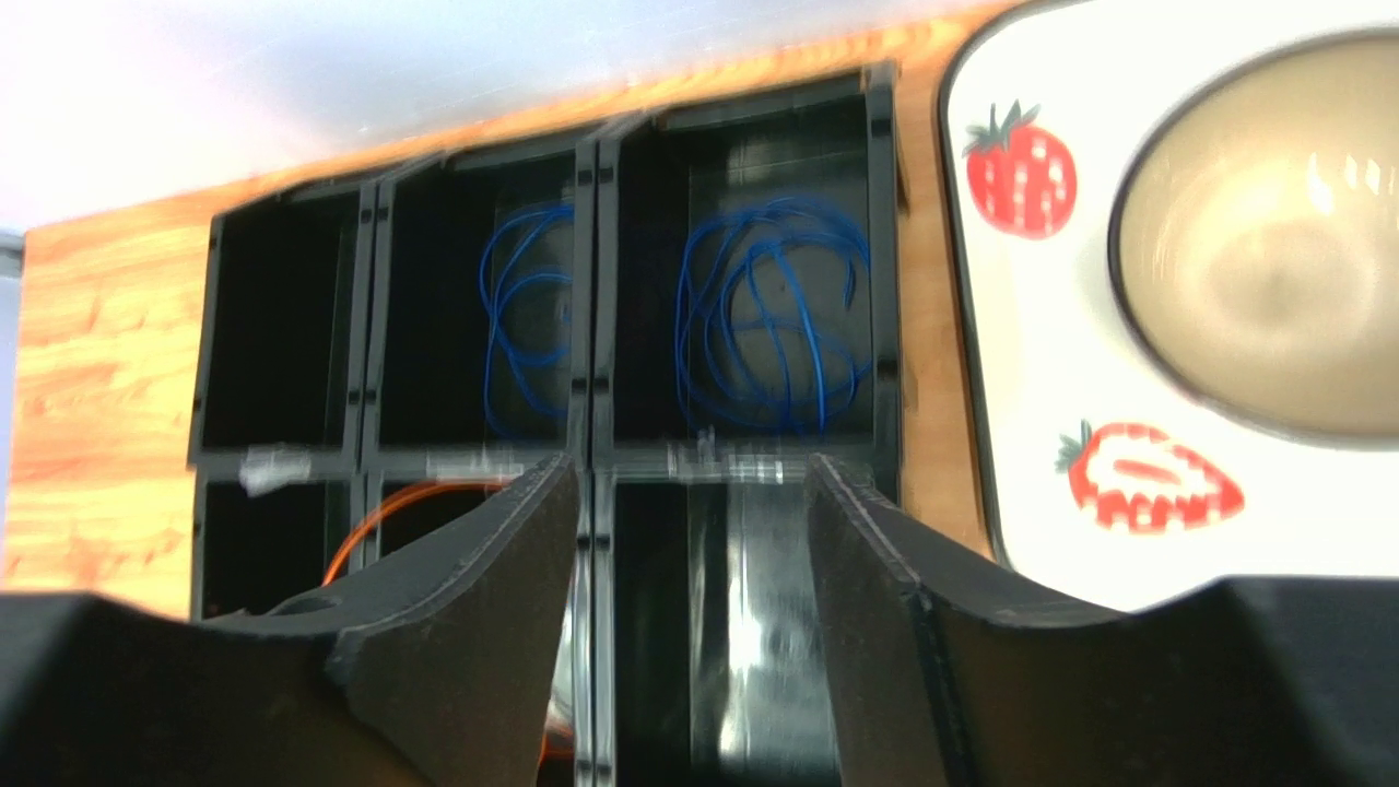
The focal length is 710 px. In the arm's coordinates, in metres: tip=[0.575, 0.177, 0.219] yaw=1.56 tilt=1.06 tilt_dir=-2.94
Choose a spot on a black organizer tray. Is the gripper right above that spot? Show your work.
Black organizer tray: at (449, 198)
Where the gripper would land: (840, 482)
Error right in the picture ≈ -0.192 m
Error up in the picture ≈ 0.151 m
Picture right, in the arm's axes = (cos(yaw), sin(yaw)) = (cos(1.56), sin(1.56)) = (0.011, 1.000)
Picture up, in the arm's axes = (-sin(yaw), cos(yaw)) = (-1.000, 0.011)
Move = error right × picture right + error up × picture up = -0.192 × (0.011, 1.000) + 0.151 × (-1.000, 0.011) = (-0.153, -0.190) m
New position = tip + move = (0.575, 0.177) + (-0.153, -0.190) = (0.422, -0.013) m
Length of the move = √((-0.153)² + (-0.190)²) = 0.244 m
Lined up (within 0.02 m)? 0.244 ≥ 0.02, so no
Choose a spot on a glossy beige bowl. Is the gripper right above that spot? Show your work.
Glossy beige bowl: at (1255, 242)
Where the gripper would land: (840, 482)
Error right in the picture ≈ 0.162 m
Error up in the picture ≈ 0.087 m
Picture right, in the arm's axes = (cos(yaw), sin(yaw)) = (cos(1.56), sin(1.56)) = (0.011, 1.000)
Picture up, in the arm's axes = (-sin(yaw), cos(yaw)) = (-1.000, 0.011)
Move = error right × picture right + error up × picture up = 0.162 × (0.011, 1.000) + 0.087 × (-1.000, 0.011) = (-0.085, 0.163) m
New position = tip + move = (0.575, 0.177) + (-0.085, 0.163) = (0.490, 0.340) m
Length of the move = √((-0.085)² + 0.163²) = 0.184 m
Lined up (within 0.02 m)? 0.184 ≥ 0.02, so no
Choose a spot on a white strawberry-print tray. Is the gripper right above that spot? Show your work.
White strawberry-print tray: at (1153, 498)
Where the gripper would land: (840, 482)
Error right in the picture ≈ 0.125 m
Error up in the picture ≈ -0.009 m
Picture right, in the arm's axes = (cos(yaw), sin(yaw)) = (cos(1.56), sin(1.56)) = (0.011, 1.000)
Picture up, in the arm's axes = (-sin(yaw), cos(yaw)) = (-1.000, 0.011)
Move = error right × picture right + error up × picture up = 0.125 × (0.011, 1.000) + (-0.009) × (-1.000, 0.011) = (0.010, 0.125) m
New position = tip + move = (0.575, 0.177) + (0.010, 0.125) = (0.585, 0.302) m
Length of the move = √(0.010² + 0.125²) = 0.125 m
Lined up (within 0.02 m)? 0.125 ≥ 0.02, so no
